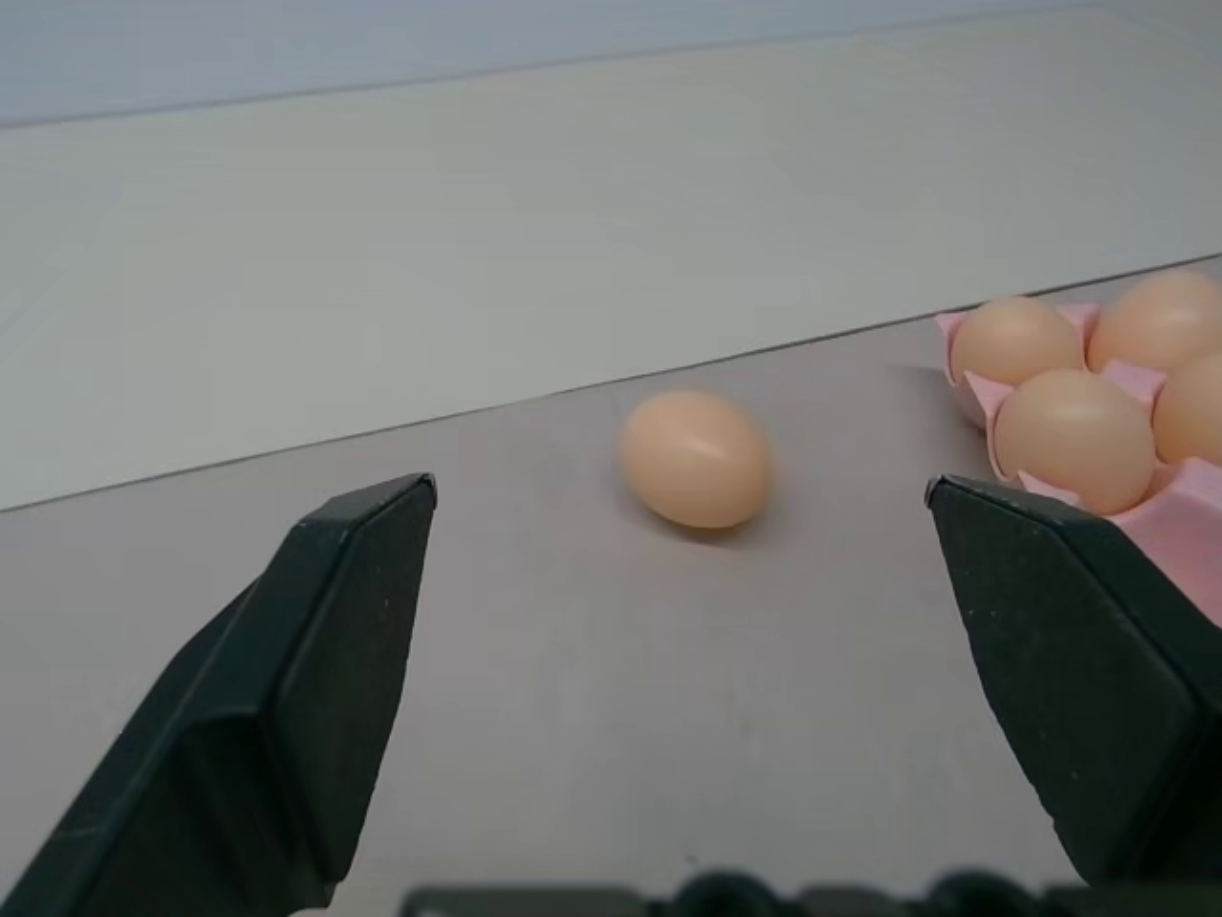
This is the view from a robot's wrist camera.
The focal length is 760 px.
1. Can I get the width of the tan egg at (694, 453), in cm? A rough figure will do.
4
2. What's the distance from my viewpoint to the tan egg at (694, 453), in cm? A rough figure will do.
22
